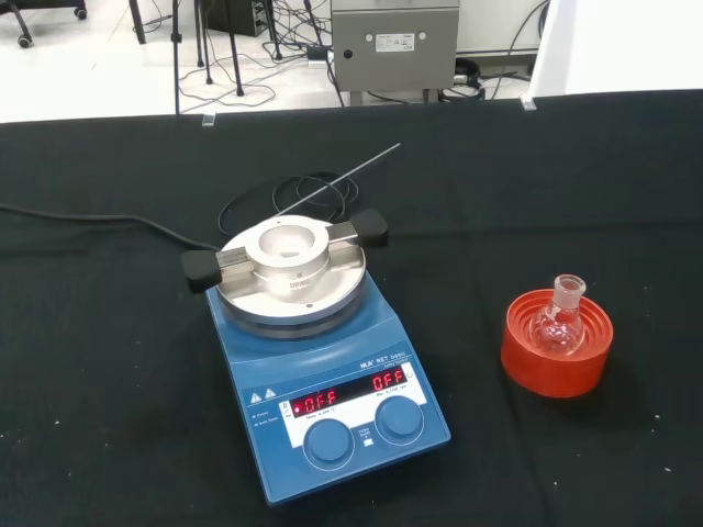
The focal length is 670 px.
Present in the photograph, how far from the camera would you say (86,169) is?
94.2 cm

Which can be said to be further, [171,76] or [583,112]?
[171,76]

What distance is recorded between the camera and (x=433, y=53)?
2.332m

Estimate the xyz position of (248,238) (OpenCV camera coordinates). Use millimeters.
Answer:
(-98, -24, 620)

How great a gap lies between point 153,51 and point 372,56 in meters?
1.242

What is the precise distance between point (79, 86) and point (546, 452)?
2.737 metres

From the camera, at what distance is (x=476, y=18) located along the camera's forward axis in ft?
8.781

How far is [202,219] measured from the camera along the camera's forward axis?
2.779 ft

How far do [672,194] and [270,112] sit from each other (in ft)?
1.942

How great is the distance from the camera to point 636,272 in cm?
75.0

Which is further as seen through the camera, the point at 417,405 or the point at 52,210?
the point at 52,210

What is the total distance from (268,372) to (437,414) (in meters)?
0.148

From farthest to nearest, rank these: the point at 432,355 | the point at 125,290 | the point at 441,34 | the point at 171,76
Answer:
the point at 171,76, the point at 441,34, the point at 125,290, the point at 432,355

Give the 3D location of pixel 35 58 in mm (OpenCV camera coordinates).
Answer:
(-1427, -924, 3033)

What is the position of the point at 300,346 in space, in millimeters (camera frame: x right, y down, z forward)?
(-48, 73, 594)

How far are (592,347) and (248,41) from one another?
2871 millimetres

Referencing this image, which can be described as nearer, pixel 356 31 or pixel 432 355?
pixel 432 355

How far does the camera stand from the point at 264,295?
0.601 meters

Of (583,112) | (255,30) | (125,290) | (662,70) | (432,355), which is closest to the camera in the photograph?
(432,355)

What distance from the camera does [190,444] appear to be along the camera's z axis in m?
0.591

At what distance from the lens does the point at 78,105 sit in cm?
267.0

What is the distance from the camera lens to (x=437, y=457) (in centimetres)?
57.6

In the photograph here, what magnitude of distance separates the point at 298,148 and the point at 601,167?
0.422 meters
